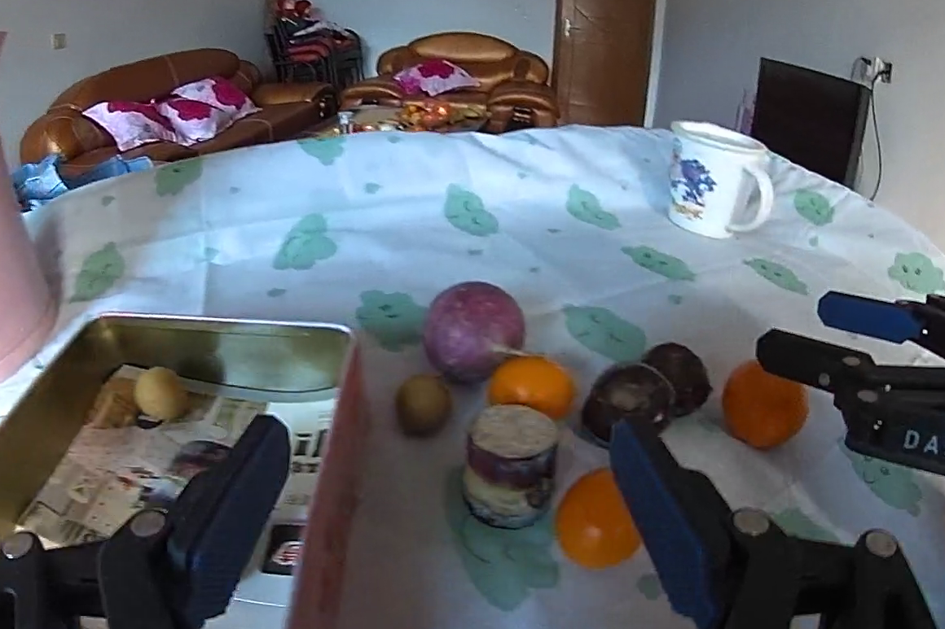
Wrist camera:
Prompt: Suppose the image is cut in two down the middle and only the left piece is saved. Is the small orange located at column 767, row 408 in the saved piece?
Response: no

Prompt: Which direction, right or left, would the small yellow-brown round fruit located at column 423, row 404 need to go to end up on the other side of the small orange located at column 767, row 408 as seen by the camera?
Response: right

